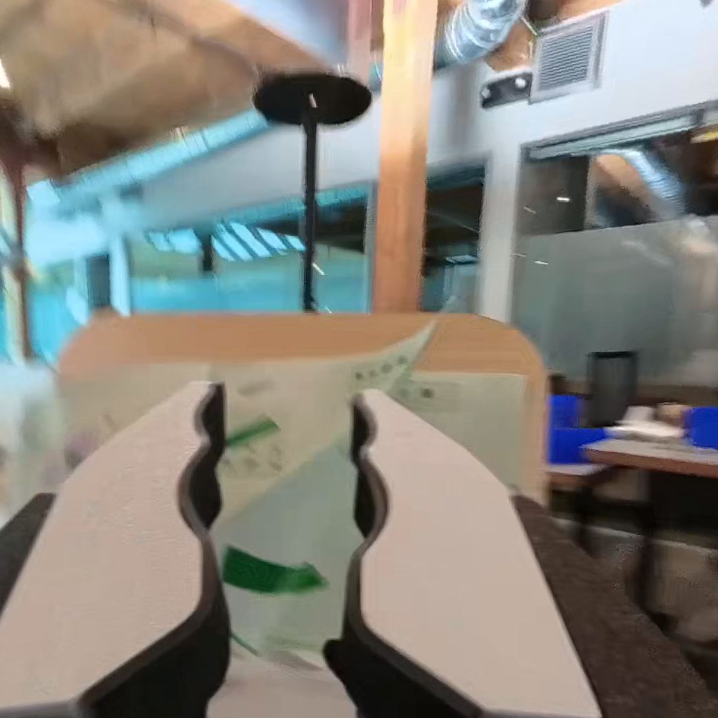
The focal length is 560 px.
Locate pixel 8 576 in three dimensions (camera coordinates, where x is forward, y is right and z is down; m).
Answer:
(0.068, -0.049, 0.030)

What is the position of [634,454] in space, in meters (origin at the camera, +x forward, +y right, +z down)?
(1.450, 0.652, 0.254)

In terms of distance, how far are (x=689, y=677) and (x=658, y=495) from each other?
1.584m

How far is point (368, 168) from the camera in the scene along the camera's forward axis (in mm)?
4713

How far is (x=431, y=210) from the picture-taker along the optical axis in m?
4.645

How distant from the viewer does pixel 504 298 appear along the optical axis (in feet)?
13.163

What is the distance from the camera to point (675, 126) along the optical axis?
3619mm

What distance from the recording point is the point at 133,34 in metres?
4.369

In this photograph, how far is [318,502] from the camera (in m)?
0.335

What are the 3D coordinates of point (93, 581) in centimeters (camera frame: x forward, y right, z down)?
(6.9, -3.7, 3.1)

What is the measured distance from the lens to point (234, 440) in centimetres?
35.4

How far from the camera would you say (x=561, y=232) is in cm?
400.4

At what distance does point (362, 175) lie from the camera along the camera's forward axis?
474.9cm
